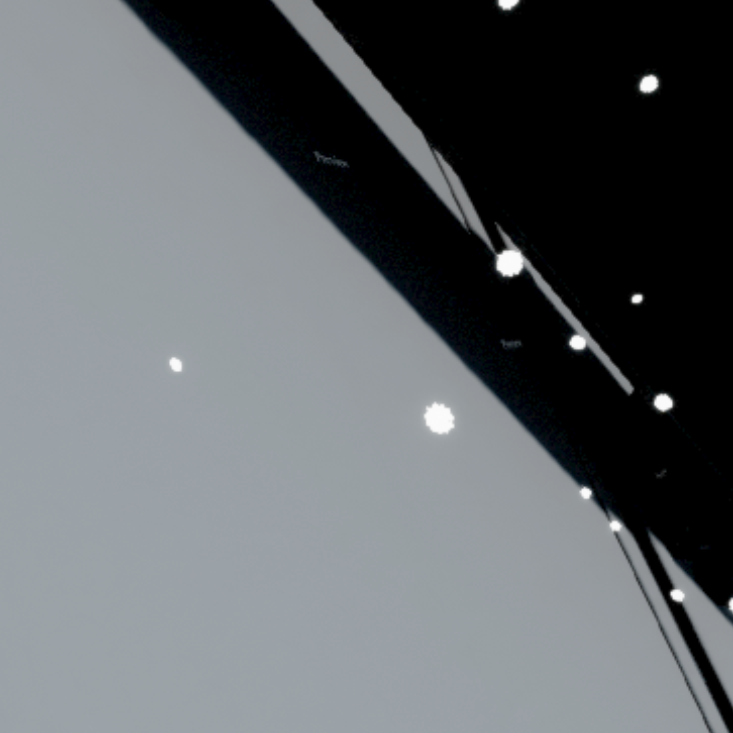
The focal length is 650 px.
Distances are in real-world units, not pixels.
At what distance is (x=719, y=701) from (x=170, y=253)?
9041mm

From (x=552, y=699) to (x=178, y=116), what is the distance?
648 cm

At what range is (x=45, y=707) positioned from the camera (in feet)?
9.67

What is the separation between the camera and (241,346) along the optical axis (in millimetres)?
5110

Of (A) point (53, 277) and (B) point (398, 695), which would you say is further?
(B) point (398, 695)

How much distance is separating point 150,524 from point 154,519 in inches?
1.5

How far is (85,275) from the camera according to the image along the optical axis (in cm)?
419

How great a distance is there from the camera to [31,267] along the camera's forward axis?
12.7 ft

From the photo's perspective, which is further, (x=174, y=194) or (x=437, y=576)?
(x=437, y=576)

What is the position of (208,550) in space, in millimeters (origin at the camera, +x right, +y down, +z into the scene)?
(-1037, 1193, 4072)

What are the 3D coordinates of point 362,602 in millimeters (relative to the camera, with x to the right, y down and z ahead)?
(-62, 1810, 4986)

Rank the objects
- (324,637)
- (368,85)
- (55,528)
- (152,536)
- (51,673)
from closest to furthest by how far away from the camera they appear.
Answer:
(51,673)
(55,528)
(152,536)
(324,637)
(368,85)

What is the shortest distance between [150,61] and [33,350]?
11.3 ft

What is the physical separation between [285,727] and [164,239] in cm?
358

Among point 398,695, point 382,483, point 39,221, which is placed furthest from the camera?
point 382,483

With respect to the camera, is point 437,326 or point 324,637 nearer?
point 324,637

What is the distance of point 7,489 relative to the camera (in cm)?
322

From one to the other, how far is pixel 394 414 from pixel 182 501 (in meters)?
2.80

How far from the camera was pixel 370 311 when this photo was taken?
687 cm

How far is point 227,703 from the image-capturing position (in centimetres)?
374

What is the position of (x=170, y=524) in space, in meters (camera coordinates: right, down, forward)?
(-1.25, 0.99, 3.92)

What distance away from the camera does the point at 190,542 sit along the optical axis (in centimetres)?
399

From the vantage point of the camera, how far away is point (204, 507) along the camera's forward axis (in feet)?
13.7
